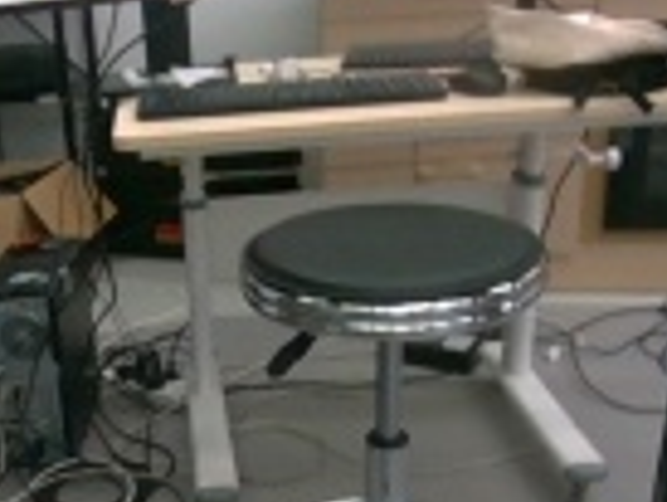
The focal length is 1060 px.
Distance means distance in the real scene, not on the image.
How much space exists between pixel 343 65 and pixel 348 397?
658mm

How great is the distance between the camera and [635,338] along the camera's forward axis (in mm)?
2441

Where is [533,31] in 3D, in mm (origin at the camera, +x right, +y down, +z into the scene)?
(260, -293, 1561)

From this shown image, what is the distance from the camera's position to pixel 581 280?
2.722m

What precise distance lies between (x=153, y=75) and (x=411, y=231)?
0.721 m

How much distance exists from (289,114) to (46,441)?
2.436ft

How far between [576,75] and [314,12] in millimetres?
1693

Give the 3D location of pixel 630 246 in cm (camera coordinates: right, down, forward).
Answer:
(68.1, -0.2, 269.7)

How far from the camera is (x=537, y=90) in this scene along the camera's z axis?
1594 mm

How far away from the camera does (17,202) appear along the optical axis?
258.3 cm

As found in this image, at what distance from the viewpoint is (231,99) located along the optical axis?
156.5cm

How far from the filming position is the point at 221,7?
3.141 meters

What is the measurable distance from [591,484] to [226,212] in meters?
0.783

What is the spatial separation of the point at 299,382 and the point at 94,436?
460 millimetres

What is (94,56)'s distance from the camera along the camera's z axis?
3.082 meters

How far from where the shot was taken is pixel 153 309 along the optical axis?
2.668 m

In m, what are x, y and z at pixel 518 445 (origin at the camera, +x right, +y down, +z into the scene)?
(0.320, 0.350, 1.958)

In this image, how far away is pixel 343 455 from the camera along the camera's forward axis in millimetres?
1925
